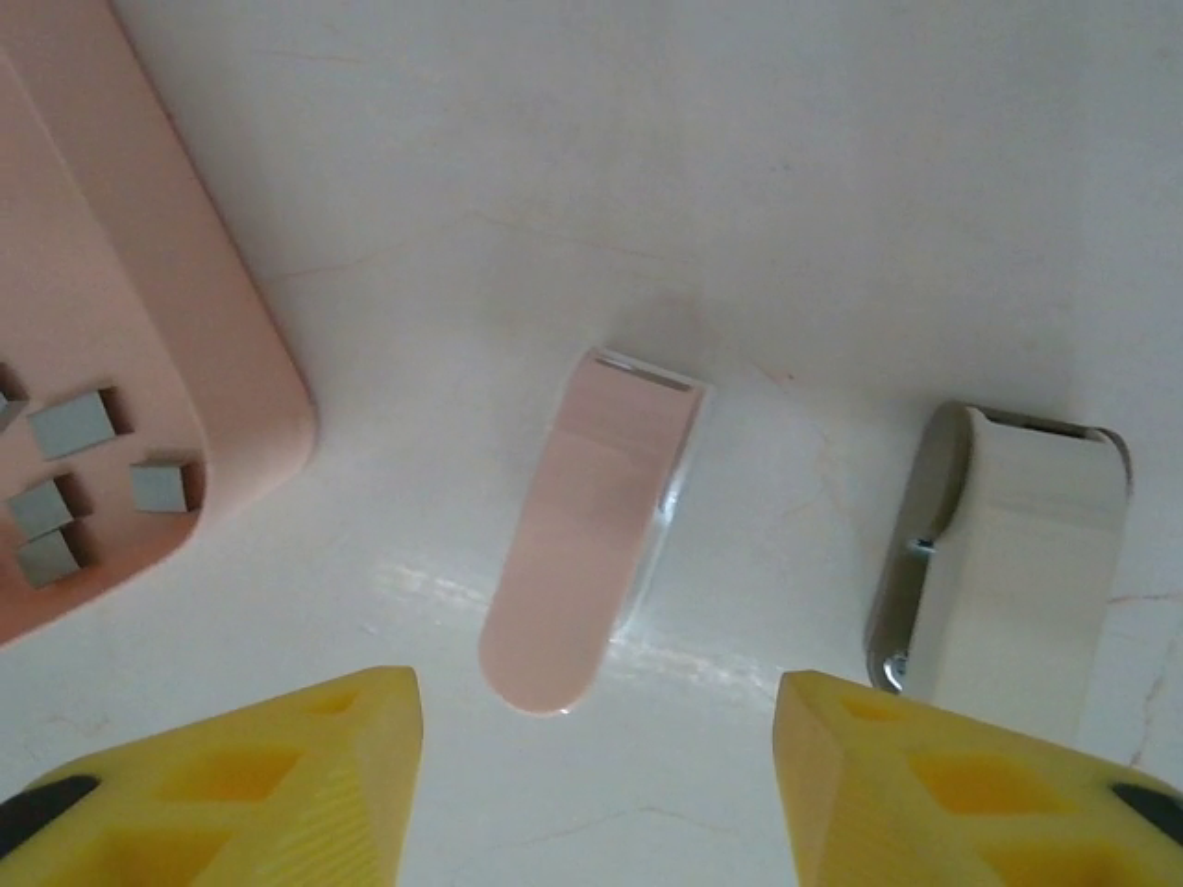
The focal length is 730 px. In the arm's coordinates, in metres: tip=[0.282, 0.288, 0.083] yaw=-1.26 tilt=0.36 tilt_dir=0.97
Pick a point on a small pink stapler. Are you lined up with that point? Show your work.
Small pink stapler: pixel (605, 488)
Going straight down, the gripper lands at: (663, 547)
Offset right in the picture ≈ -0.006 m
Offset up in the picture ≈ 0.020 m
Picture right, in the arm's axes = (cos(yaw), sin(yaw)) = (cos(-1.26), sin(-1.26)) = (0.306, -0.952)
Picture up, in the arm's axes = (-sin(yaw), cos(yaw)) = (0.952, 0.306)
Move = offset right × picture right + offset up × picture up = -0.006 × (0.306, -0.952) + 0.020 × (0.952, 0.306) = (0.017, 0.012) m
Target = tip + move = (0.282, 0.288) + (0.017, 0.012) = (0.299, 0.300) m
Length of the move = √(0.017² + 0.012²) = 0.021 m
Lined up (within 0.02 m)? 0.021 ≥ 0.02, so no
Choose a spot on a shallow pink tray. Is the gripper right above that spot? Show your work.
Shallow pink tray: pixel (141, 285)
Going straight down, the gripper lands at: (663, 547)
Offset right in the picture ≈ -0.089 m
Offset up in the picture ≈ 0.054 m
Picture right, in the arm's axes = (cos(yaw), sin(yaw)) = (cos(-1.26), sin(-1.26)) = (0.306, -0.952)
Picture up, in the arm's axes = (-sin(yaw), cos(yaw)) = (0.952, 0.306)
Move = offset right × picture right + offset up × picture up = -0.089 × (0.306, -0.952) + 0.054 × (0.952, 0.306) = (0.024, 0.101) m
Target = tip + move = (0.282, 0.288) + (0.024, 0.101) = (0.306, 0.389) m
Length of the move = √(0.024² + 0.101²) = 0.104 m
Lined up (within 0.02 m)? 0.104 ≥ 0.02, so no
